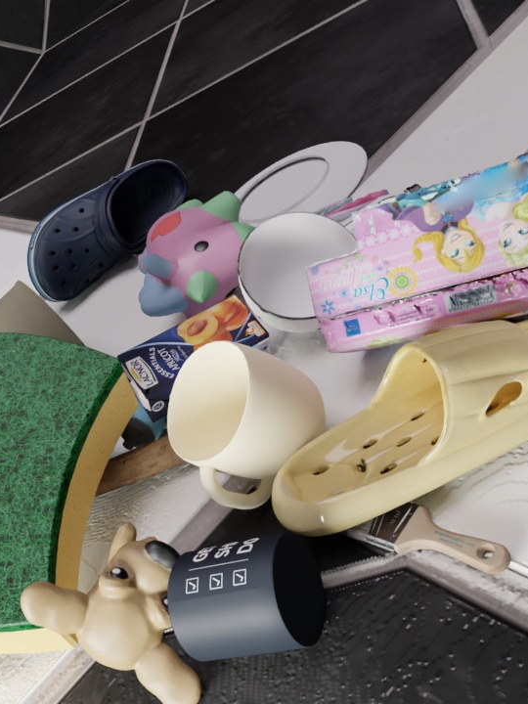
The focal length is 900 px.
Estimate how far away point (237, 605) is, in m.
0.558
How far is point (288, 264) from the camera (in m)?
0.791
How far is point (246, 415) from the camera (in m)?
0.637
